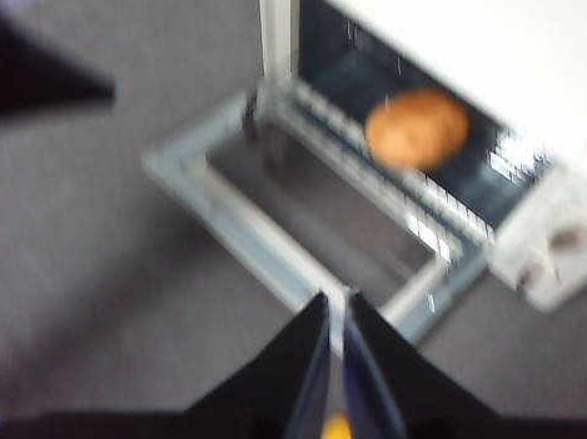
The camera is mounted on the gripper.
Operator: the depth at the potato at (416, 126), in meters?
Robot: 0.502
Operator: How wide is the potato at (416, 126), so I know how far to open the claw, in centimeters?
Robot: 9.5
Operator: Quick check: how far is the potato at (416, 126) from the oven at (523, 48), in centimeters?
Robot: 13.3
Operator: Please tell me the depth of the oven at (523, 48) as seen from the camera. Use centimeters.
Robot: 39.1
